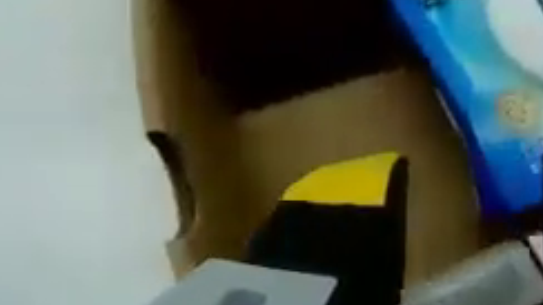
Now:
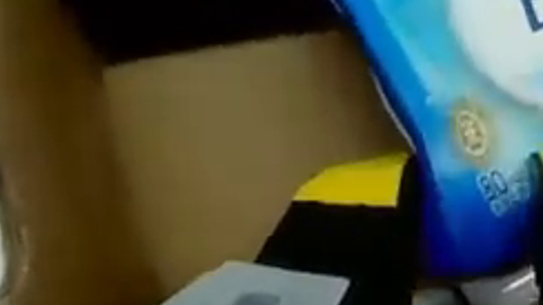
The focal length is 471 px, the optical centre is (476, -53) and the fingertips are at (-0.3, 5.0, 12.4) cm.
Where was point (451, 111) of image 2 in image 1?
[496, 98]
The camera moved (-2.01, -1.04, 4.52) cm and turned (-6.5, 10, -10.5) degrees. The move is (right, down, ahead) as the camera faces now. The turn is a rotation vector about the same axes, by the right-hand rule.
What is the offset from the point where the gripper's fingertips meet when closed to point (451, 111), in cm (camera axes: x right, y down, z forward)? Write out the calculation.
Same point in image 1: (496, 98)
Lens distortion: small
With the camera's turn undone = (496, 98) rotated by (6.5, -10, 10.5) degrees = (392, 36)
Parallax in y = 36 − 111 = -75 px
Pixels from centre = 36 − (-53) = 89 px
Depth = (focal length × move down − pixels from centre × move ahead) / parallax = (471 × (-1.04) − 89 × 4.52) / (-75) = (-489.84 − 402.28) / (-75) = -892.12 / (-75) = 11.9 cm
Right of the camera ≈ -0.7 cm
Down from the camera ≈ 4.3 cm
From the fingertips = (right, down, depth) − fingertips = (-0.7, 4.3, 11.9) − (-0.3, 5.0, 12.4) = (-0.4, -0.7, -0.5) cm
Would closing now pinch that exact spot? yes
